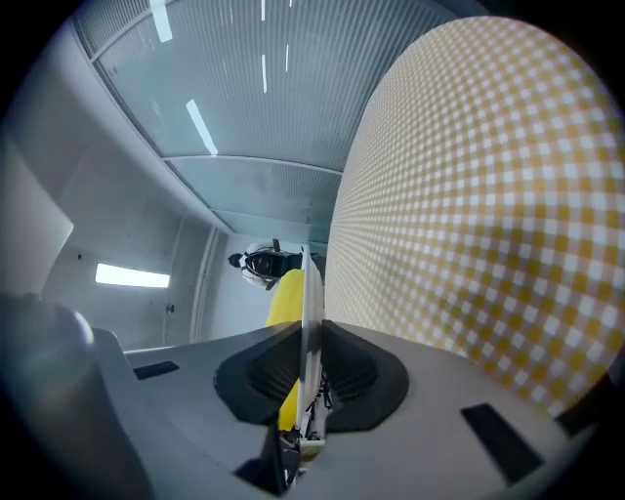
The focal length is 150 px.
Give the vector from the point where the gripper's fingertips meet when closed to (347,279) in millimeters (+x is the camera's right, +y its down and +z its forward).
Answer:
(110, 44, 342)

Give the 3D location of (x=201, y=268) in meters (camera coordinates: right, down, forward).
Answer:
(-2.070, 0.354, 2.324)

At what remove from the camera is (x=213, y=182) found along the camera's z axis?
124.5 centimetres

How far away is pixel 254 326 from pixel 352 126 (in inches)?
132.54

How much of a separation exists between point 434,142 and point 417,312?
0.233 m

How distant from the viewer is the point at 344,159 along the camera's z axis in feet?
2.854

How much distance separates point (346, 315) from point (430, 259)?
299mm

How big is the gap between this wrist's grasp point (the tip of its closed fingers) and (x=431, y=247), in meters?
0.165

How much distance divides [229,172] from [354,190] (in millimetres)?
1142

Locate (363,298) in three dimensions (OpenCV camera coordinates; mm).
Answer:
(110, 110, 311)

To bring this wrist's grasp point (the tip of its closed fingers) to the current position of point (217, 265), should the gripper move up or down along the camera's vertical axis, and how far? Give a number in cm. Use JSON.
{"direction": "down", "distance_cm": 28.7}

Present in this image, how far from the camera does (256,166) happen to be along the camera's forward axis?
3.357 ft

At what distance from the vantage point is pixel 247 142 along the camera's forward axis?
796mm

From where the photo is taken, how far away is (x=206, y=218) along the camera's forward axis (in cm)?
219.8

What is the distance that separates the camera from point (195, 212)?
78.88 inches

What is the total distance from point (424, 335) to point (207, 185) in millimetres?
1879

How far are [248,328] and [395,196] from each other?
10.994 feet

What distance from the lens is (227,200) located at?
1.591 meters

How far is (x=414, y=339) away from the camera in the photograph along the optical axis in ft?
0.476

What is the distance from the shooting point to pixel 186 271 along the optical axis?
2293 millimetres

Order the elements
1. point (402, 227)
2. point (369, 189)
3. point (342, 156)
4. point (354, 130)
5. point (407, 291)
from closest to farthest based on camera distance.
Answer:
point (407, 291) → point (402, 227) → point (369, 189) → point (354, 130) → point (342, 156)

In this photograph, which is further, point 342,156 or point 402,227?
point 342,156

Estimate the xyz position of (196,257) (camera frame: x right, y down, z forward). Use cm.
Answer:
(-239.1, 17.3, 254.5)

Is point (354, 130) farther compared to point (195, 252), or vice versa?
point (195, 252)

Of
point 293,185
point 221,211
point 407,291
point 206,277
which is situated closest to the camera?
point 407,291

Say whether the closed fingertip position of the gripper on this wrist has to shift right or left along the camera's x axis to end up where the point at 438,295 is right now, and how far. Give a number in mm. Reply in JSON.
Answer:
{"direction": "right", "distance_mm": 143}

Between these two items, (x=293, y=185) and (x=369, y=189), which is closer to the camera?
(x=369, y=189)
